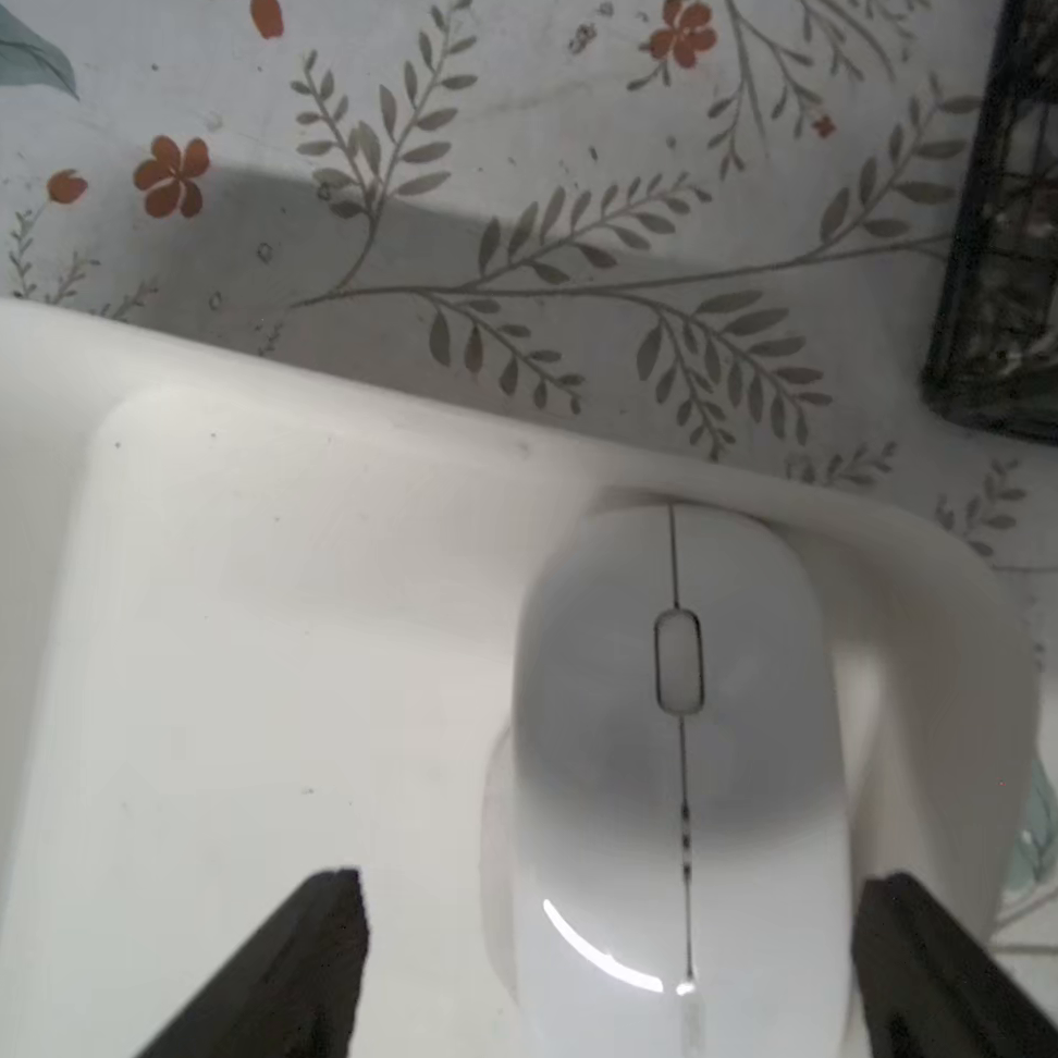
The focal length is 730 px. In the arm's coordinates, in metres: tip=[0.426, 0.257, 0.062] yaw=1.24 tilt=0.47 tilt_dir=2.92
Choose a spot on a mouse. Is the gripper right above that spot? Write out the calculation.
Mouse: pixel (677, 828)
Going straight down, the gripper lands at: (639, 846)
Offset right in the image ≈ 0.006 m
Offset up in the image ≈ 0.003 m
Image right, in the arm's axes = (cos(yaw), sin(yaw)) = (cos(1.24), sin(1.24)) = (0.325, 0.946)
Image up, in the arm's axes = (-sin(yaw), cos(yaw)) = (-0.946, 0.325)
Move = offset right × image right + offset up × image up = 0.006 × (0.325, 0.946) + 0.003 × (-0.946, 0.325) = (-0.001, 0.007) m
Goal = tip + move = (0.426, 0.257) + (-0.001, 0.007) = (0.425, 0.264) m
Distance to move = √((-0.001)² + 0.007²) = 0.007 m
Lined up (within 0.02 m)? 0.007 < 0.02, so yes
